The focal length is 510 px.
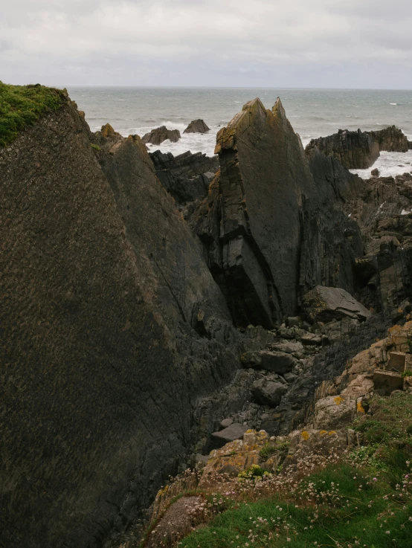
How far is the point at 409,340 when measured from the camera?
10.3 meters

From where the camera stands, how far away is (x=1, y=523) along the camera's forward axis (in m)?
7.58

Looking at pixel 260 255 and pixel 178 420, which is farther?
pixel 260 255

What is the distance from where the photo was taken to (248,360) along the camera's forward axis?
13273 mm

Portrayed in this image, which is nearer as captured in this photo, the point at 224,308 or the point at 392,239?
the point at 224,308

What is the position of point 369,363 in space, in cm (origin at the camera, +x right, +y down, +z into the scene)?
(336, 185, 1053)

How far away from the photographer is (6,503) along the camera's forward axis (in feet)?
25.2

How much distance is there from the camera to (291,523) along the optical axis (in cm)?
541

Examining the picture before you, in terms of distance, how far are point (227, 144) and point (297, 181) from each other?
14.4 ft

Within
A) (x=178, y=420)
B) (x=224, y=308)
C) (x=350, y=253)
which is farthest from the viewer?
(x=350, y=253)

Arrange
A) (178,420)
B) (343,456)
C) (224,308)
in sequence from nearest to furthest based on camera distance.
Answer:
(343,456) < (178,420) < (224,308)

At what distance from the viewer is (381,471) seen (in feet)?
19.8

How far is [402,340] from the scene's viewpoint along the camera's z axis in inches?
408

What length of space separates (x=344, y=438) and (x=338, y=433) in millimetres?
163

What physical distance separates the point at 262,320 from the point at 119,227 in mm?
7058

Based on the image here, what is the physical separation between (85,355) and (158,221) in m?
5.12

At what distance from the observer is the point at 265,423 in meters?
10.7

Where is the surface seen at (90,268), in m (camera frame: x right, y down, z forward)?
(-2.14, -0.11, 9.48)

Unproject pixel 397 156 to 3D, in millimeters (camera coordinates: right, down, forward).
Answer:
(16154, -9912, 43156)

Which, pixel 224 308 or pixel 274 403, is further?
pixel 224 308

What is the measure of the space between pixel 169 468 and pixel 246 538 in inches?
189

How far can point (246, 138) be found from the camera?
16.5 m

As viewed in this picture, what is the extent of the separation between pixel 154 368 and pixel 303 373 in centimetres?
410
